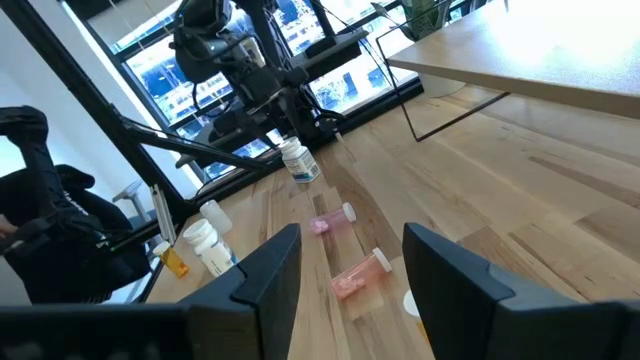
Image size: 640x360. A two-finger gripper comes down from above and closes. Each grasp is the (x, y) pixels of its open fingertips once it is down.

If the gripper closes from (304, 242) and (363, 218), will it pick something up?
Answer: No

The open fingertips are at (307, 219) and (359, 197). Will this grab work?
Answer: No

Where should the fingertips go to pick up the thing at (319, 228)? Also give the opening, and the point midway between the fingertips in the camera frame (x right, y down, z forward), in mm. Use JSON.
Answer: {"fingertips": [[307, 228], [359, 210]], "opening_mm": 80, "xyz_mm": [8, 54, 455]}

